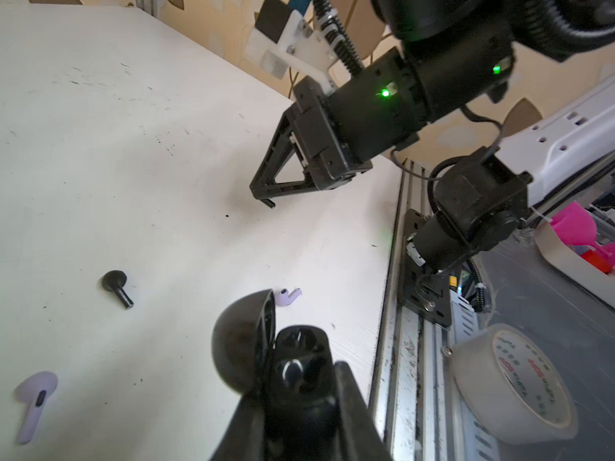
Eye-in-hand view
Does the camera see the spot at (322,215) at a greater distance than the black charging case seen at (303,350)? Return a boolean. True
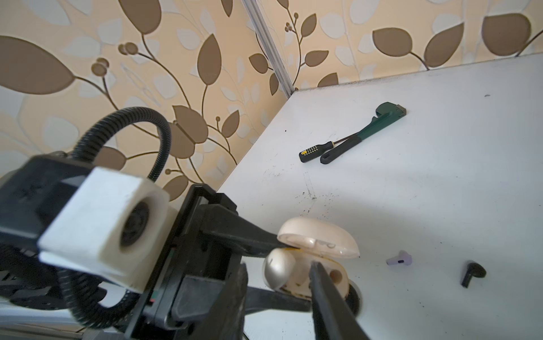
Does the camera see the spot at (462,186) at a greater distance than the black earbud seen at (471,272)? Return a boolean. True
